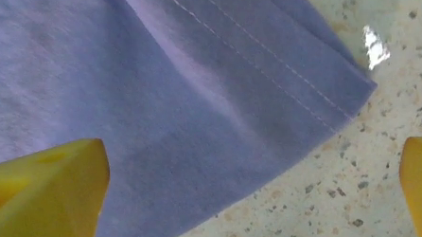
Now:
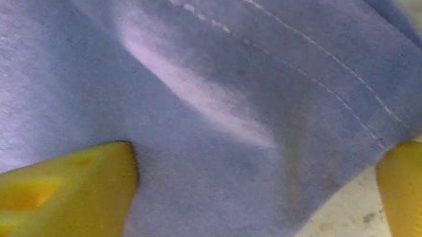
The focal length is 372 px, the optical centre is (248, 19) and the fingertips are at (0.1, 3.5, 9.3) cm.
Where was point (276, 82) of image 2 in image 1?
[250, 81]
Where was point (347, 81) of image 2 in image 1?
[295, 80]
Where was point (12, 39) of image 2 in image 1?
[72, 30]
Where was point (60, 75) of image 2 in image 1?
[99, 58]
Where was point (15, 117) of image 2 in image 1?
[62, 87]
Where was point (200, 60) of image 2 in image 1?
[194, 51]
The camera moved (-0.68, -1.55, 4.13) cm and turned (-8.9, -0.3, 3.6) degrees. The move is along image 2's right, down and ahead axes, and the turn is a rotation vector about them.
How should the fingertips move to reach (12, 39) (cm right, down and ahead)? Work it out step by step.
Same point in image 1: (72, 30)
Lens distortion: small
With the camera's turn undone = (72, 30) rotated by (8.9, 0.3, -3.6) degrees = (73, -17)
Disparity in x = 73 - 12 = 61 px
Pixels from centre = 73 - 248 = -175 px
Depth = (focal length * move right - pixels from centre * move ahead) / disparity = (372 * (-0.68) - (-175) * 4.13) / 61 = (-252.96 - (-722.75)) / 61 = 469.79 / 61 = 7.7 cm
Right of the camera = (x - centre x) * depth / focal length = (12 - 248) * 7.7 / 372 = -4.9 cm
Down from the camera = (y - centre y) * depth / focal length = (39 - 19) * 7.7 / 372 = 0.4 cm
From the fingertips = (right, down, depth) - fingertips = (-4.9, 0.4, 7.7) - (0.1, 3.5, 9.3) = (-5.0, -3.1, -1.6) cm
Between the fingers? no
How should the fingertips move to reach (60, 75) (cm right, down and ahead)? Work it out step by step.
Same point in image 1: (99, 58)
Lens distortion: small
With the camera's turn undone = (99, 58) rotated by (8.9, 0.3, -3.6) degrees = (103, 9)
Disparity in y = 9 - 75 = -66 px
Pixels from centre = 9 - 19 = -10 px
Depth = (focal length * move down - pixels from centre * move ahead) / disparity = (372 * (-1.55) - (-10) * 4.13) / (-66) = (-576.6 - (-41.3)) / (-66) = -535.3 / (-66) = 8.1 cm
Right of the camera = (x - centre x) * depth / focal length = (60 - 248) * 8.1 / 372 = -4.1 cm
Down from the camera = (y - centre y) * depth / focal length = (75 - 19) * 8.1 / 372 = 1.2 cm
From the fingertips = (right, down, depth) - fingertips = (-4.1, 1.2, 8.1) - (0.1, 3.5, 9.3) = (-4.2, -2.3, -1.2) cm
Between the fingers? no
